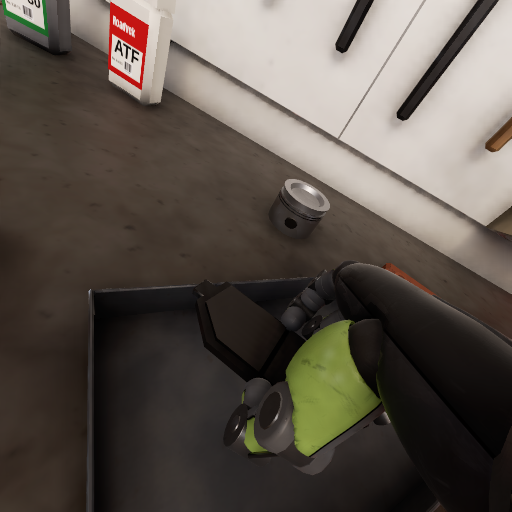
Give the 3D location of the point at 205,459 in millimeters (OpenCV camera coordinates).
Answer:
(-34, 137, 177)

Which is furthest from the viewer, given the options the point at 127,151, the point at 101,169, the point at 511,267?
the point at 511,267

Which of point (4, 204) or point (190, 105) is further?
point (190, 105)

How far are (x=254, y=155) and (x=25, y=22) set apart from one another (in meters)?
0.47

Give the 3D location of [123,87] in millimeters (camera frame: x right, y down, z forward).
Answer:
(-255, -324, 504)

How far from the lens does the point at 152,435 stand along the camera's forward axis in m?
0.17

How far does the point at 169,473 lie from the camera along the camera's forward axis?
16.5 cm

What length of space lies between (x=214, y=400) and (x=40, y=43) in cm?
69.7

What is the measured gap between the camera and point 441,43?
42.9cm

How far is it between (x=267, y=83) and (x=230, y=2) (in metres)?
0.15

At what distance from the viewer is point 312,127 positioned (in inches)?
22.70

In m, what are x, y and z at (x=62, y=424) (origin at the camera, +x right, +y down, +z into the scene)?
(-0.120, 0.104, 0.162)

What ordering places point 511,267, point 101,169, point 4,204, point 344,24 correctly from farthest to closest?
point 511,267 → point 344,24 → point 101,169 → point 4,204

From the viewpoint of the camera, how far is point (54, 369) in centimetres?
17.9

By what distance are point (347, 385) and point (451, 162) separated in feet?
1.98

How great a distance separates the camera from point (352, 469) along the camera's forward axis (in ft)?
0.69

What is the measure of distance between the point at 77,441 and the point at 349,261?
0.635 ft

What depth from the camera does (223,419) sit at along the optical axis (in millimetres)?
197

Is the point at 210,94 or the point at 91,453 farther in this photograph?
the point at 210,94

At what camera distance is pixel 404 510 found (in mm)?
190

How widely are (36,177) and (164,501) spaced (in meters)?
0.33

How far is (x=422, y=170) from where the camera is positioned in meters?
0.54

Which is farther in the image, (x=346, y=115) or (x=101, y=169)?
(x=346, y=115)
